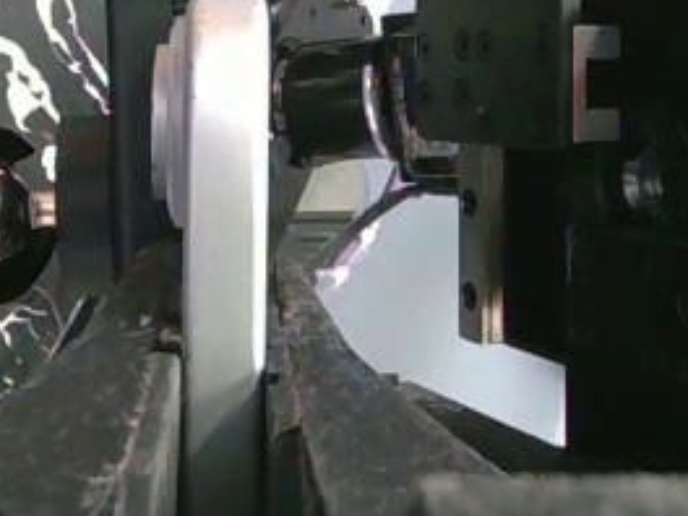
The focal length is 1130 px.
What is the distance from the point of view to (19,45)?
1.398ft

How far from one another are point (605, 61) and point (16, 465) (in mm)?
154

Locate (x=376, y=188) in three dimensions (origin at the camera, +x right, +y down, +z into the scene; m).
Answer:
(0.018, -0.042, 0.664)

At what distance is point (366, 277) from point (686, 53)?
0.485 meters

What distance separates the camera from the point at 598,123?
0.673ft

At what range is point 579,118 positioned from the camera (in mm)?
204

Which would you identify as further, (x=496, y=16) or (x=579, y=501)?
(x=496, y=16)

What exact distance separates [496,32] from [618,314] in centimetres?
5.8

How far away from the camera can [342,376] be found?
3.86 inches

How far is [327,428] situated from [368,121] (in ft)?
1.488

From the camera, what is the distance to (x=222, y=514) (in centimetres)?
9.8

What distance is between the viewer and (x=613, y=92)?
207mm

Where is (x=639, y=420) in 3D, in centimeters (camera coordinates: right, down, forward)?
(4.8, 2.6, 19.3)

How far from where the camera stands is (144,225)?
153 millimetres

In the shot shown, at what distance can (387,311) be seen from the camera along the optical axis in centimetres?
69.9

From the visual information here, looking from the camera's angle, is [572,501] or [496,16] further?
[496,16]

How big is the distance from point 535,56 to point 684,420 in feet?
0.221

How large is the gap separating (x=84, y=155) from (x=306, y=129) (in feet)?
1.295

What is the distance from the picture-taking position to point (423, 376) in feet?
2.442

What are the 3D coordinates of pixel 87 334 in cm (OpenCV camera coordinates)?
(-2.5, 0.7, 10.7)
